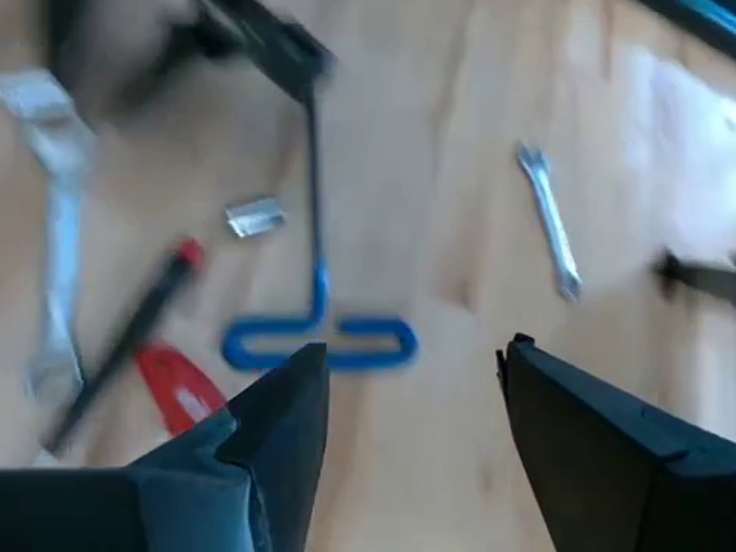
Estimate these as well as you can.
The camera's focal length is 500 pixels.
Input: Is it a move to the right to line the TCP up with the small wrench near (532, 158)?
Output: yep
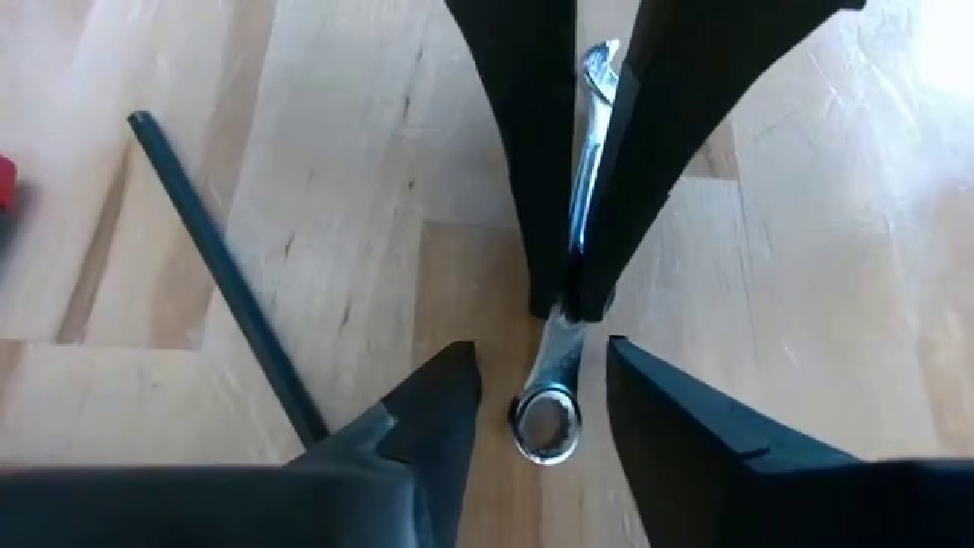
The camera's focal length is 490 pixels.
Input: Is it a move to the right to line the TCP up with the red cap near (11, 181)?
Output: nope
